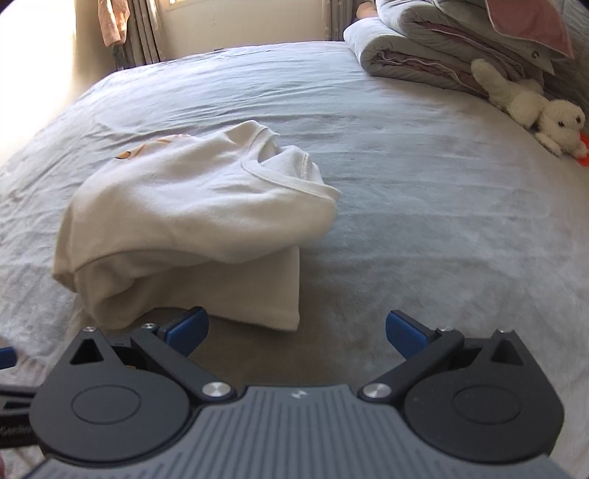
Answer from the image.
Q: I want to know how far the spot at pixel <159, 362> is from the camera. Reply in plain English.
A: Roughly 65 millimetres.
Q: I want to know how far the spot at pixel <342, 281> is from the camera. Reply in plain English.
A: Roughly 198 millimetres.
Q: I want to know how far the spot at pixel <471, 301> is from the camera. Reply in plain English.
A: Roughly 175 millimetres.
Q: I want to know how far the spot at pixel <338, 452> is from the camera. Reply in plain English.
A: Roughly 39 millimetres.
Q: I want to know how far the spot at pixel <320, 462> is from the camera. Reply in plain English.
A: Roughly 37 millimetres.
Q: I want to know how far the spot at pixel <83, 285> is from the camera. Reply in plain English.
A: Roughly 130 millimetres.
